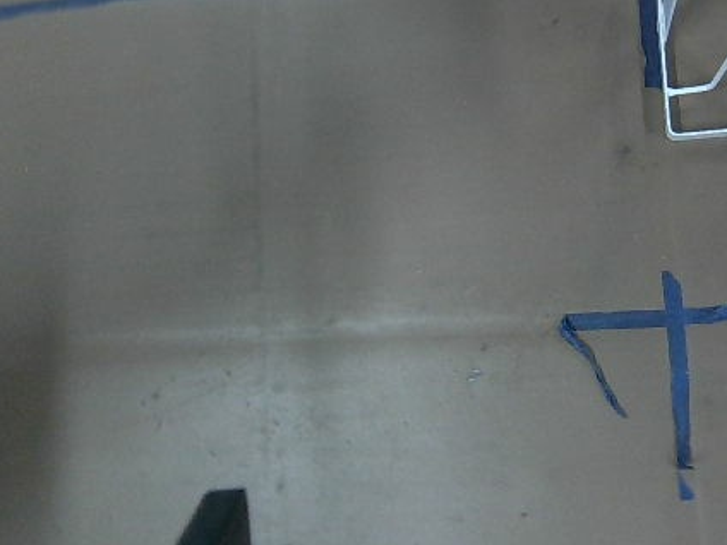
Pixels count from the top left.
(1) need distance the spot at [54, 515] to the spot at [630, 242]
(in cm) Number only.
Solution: 42.4
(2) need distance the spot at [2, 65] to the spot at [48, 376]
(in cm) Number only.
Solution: 23.3
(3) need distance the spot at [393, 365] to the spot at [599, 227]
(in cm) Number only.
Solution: 15.1
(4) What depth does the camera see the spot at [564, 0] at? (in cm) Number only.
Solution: 47.0
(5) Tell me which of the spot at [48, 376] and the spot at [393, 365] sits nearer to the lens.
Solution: spot at [393, 365]
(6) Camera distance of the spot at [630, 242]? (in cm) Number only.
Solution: 45.2
